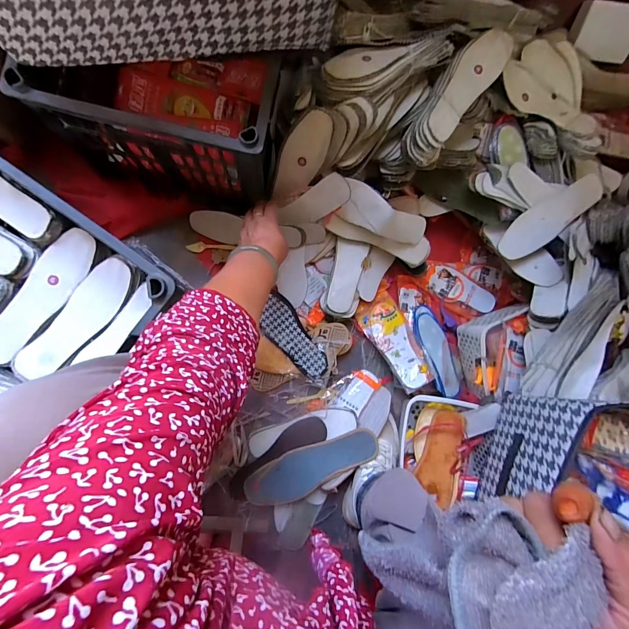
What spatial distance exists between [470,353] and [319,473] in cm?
39.4

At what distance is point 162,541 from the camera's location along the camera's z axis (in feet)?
0.457

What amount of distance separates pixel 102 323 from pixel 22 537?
0.455 metres

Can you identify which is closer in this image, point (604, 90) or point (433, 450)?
point (433, 450)

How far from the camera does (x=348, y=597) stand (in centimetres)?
26.0

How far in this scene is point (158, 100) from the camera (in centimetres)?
63.6

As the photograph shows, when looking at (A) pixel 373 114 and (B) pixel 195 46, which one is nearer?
(B) pixel 195 46

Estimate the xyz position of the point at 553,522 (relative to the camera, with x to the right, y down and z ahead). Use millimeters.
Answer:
(134, 117, 186)

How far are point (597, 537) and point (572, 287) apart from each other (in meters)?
0.586

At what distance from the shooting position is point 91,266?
1.690 ft

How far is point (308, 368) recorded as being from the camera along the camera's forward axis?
67.3cm

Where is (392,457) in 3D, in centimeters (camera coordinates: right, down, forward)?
(15.4, 28.5, 65.9)

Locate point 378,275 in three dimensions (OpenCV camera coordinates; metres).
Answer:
(0.134, -0.081, 0.708)

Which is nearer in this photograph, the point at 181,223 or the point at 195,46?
the point at 195,46

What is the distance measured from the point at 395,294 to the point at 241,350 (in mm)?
494

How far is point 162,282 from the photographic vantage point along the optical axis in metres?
0.412

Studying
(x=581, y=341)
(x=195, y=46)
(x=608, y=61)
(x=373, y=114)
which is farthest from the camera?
(x=608, y=61)

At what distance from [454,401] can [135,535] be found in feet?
2.096

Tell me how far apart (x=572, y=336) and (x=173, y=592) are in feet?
2.328

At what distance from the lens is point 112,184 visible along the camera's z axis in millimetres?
655

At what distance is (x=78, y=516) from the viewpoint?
5.08 inches

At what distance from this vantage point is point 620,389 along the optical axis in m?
0.628

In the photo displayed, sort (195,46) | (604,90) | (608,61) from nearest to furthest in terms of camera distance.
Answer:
1. (195,46)
2. (604,90)
3. (608,61)
